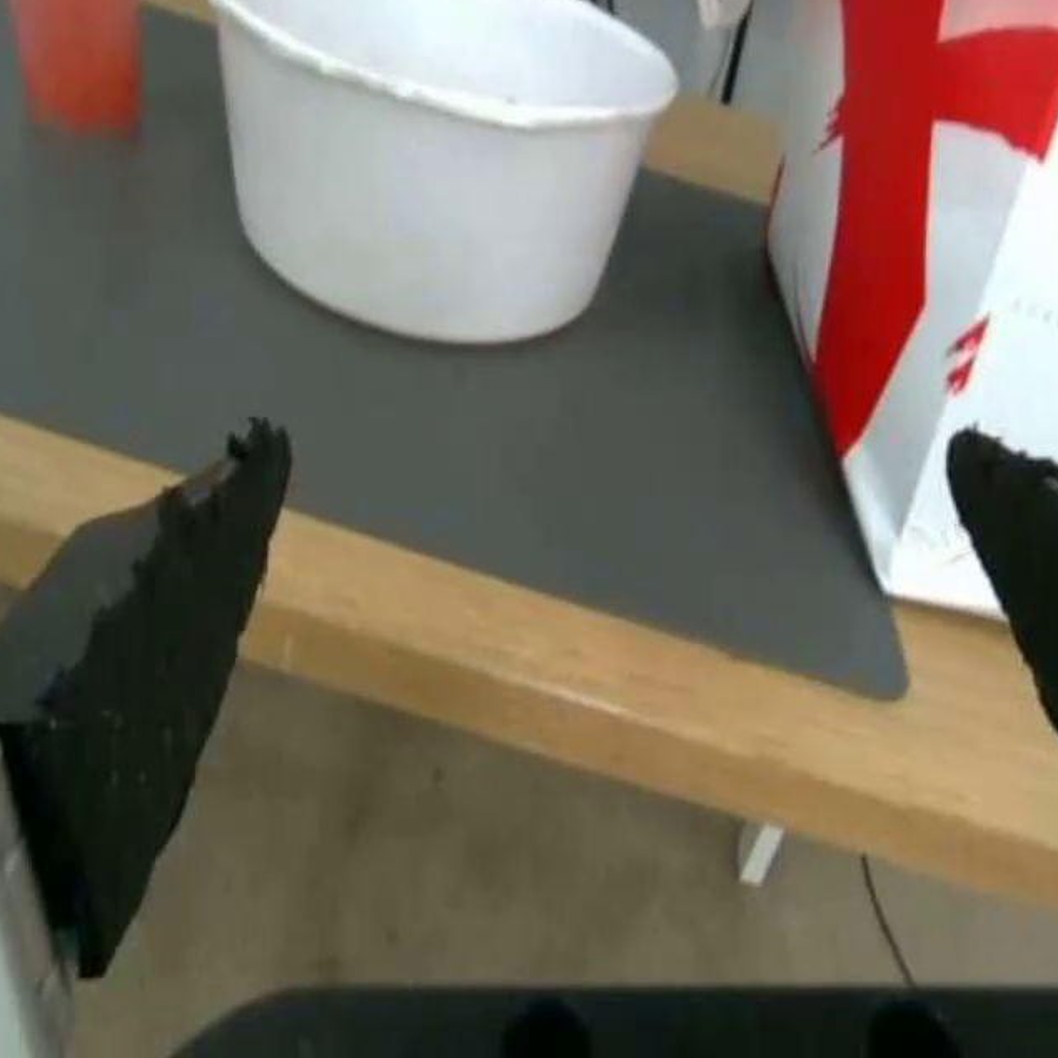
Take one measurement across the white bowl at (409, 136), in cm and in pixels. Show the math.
Actual size ≈ 17.8 cm
Opposite edges: (222, 71), (622, 211)
Apparent size = √((622 − 222)² + (211 − 71)²) = 424 px
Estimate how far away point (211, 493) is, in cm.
10.1
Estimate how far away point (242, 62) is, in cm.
32.6
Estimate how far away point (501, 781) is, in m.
1.237
